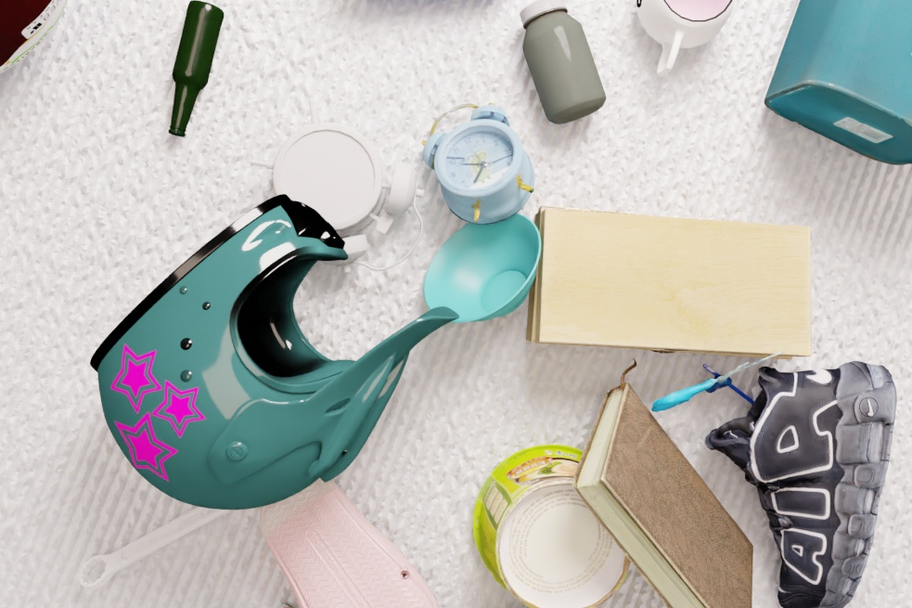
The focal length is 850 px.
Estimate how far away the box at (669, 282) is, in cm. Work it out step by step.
Opposite edges: (535, 277), (811, 295)
Real size ≈ 25.5 cm
Size in the image = sqrt((811 - 535)^2 + (295 - 277)^2) = 277 px
Distance from the camera = focal length * real size / size in the image = 850 * 25.5 / 277 = 78.2 cm
